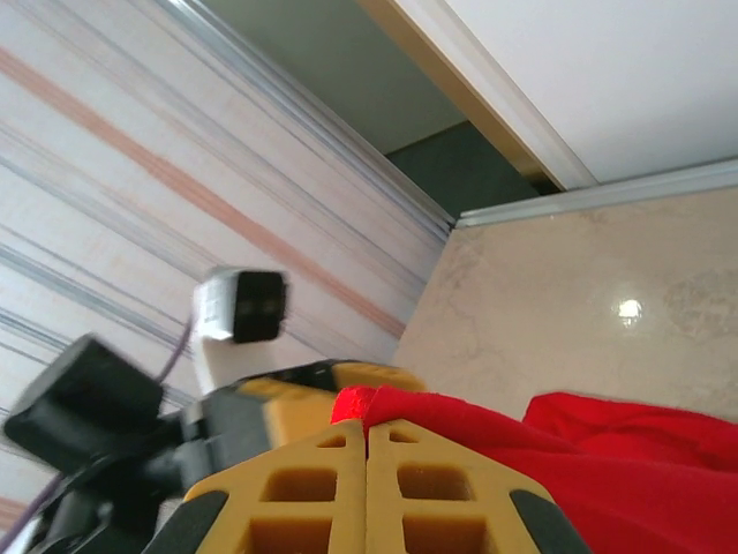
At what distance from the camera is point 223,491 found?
6.4 cm

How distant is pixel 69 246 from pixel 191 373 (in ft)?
0.864

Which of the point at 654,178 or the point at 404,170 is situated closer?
the point at 654,178

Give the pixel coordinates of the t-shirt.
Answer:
[484,421]

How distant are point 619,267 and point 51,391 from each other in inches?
23.72

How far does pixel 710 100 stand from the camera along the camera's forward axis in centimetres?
55.4

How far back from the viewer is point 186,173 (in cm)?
73.7

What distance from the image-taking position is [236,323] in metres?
0.245

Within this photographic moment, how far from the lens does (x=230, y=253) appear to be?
2.535 ft

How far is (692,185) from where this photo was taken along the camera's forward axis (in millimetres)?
566

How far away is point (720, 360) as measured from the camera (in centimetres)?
43.3

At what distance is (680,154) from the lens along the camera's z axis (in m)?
0.644

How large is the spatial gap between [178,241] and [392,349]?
0.459 metres

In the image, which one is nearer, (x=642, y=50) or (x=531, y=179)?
(x=642, y=50)

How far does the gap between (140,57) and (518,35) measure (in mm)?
566

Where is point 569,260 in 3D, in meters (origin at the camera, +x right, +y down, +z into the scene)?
(0.291, -0.020, 0.650)

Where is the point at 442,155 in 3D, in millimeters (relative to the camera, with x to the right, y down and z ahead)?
(506, -791, 3023)

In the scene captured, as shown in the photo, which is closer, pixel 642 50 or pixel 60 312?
pixel 642 50
